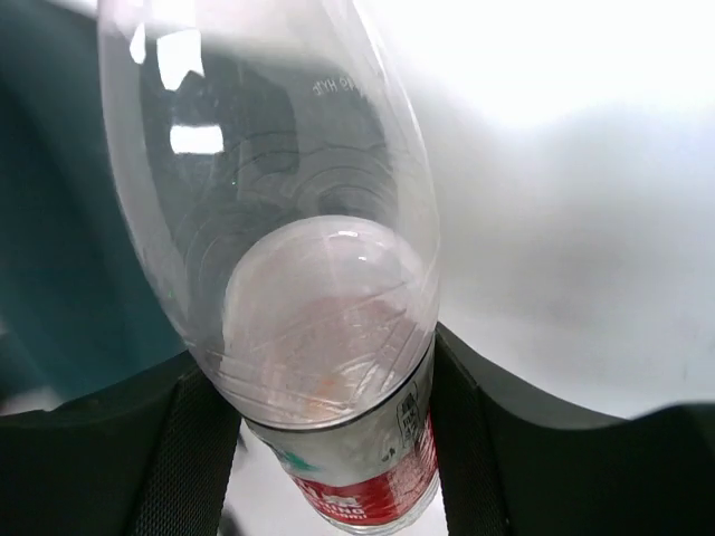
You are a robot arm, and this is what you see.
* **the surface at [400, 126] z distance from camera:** 347 millimetres
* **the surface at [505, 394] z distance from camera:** 82 millimetres
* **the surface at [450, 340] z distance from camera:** 122 millimetres
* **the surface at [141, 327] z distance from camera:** 312 millimetres
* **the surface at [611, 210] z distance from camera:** 297 millimetres
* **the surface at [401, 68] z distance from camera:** 332 millimetres
